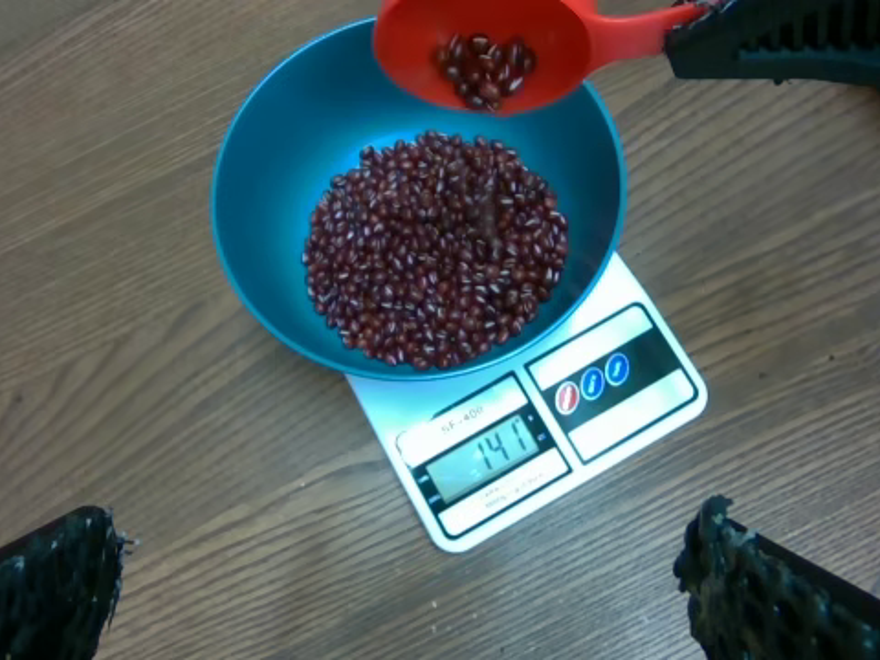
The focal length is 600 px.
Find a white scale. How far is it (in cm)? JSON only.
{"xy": [499, 437], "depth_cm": 29.1}
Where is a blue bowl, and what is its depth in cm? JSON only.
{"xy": [327, 109], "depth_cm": 29.0}
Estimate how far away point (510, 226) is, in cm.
27.6
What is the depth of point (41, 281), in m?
0.361
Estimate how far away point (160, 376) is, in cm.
33.4
